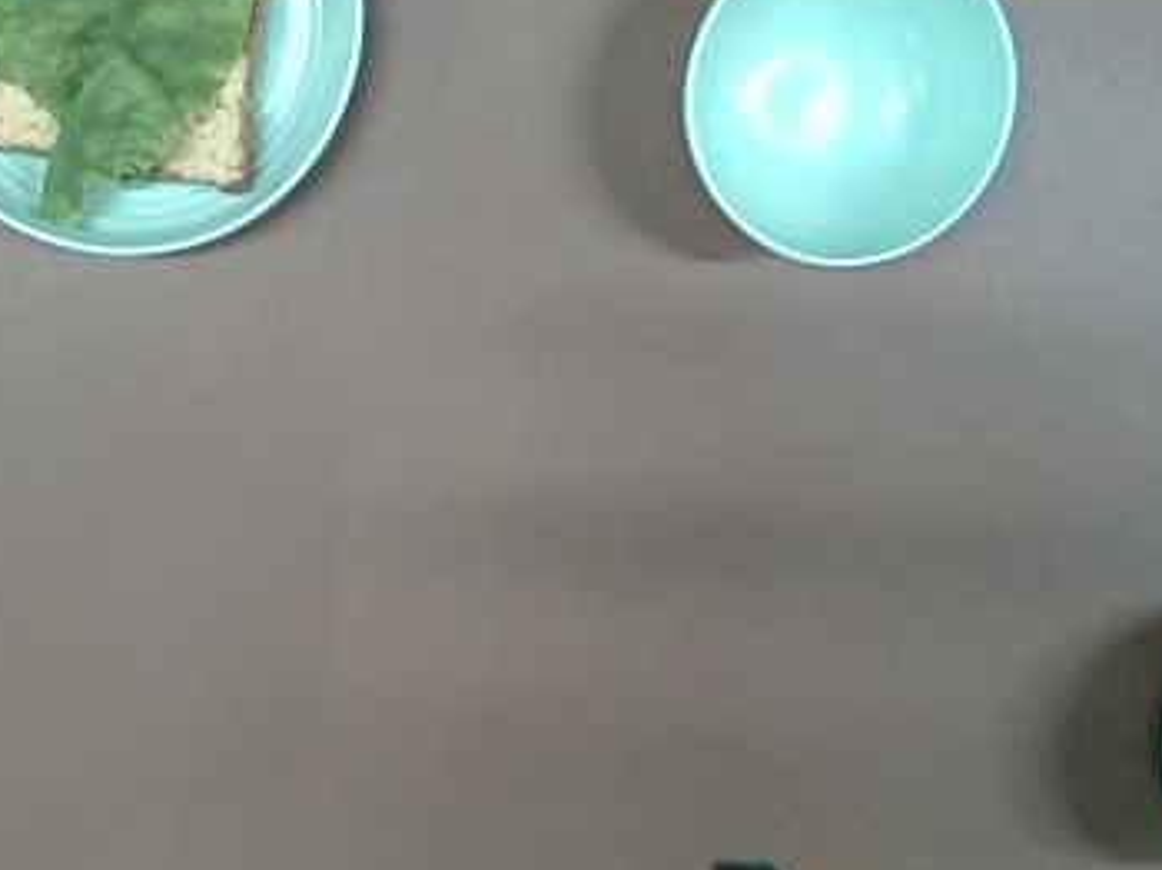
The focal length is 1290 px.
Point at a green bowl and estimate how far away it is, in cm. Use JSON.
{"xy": [848, 97], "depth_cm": 55.9}
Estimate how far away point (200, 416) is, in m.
0.583
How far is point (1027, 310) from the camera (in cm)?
59.0
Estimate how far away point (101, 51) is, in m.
0.518
